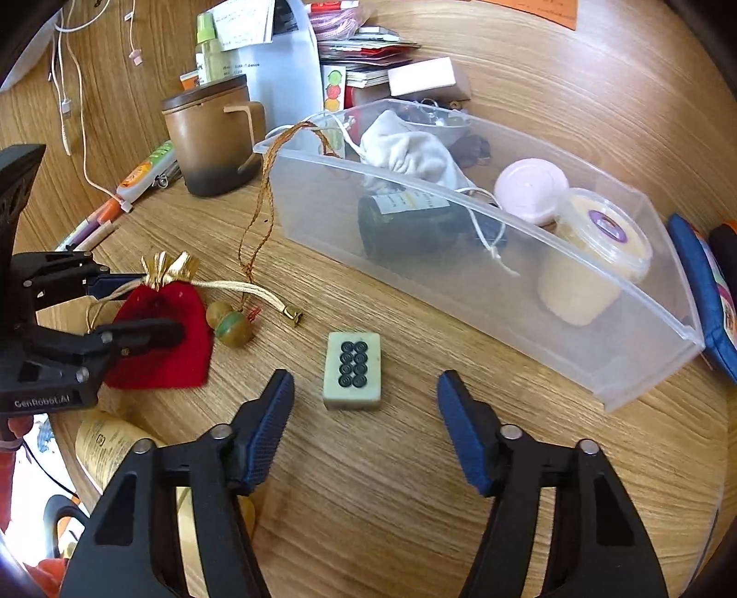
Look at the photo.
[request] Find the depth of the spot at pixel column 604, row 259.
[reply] roughly 3.9 inches
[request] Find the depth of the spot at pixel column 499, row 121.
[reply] roughly 10.2 inches
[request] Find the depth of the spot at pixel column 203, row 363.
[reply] roughly 5.4 inches
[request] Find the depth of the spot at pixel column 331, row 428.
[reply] roughly 4.7 inches
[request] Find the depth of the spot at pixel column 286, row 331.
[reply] roughly 5.9 inches
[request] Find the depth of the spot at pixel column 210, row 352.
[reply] roughly 5.6 inches
